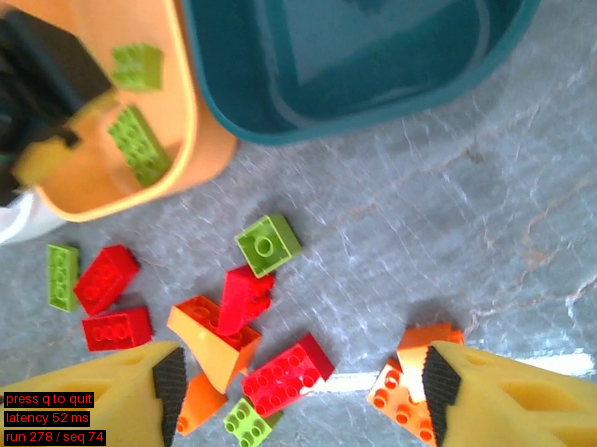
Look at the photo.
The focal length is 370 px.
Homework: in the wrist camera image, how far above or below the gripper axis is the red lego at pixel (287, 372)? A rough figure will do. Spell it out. five inches down
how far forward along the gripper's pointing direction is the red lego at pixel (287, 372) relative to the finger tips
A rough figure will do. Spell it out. four inches
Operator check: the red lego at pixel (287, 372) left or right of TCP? left
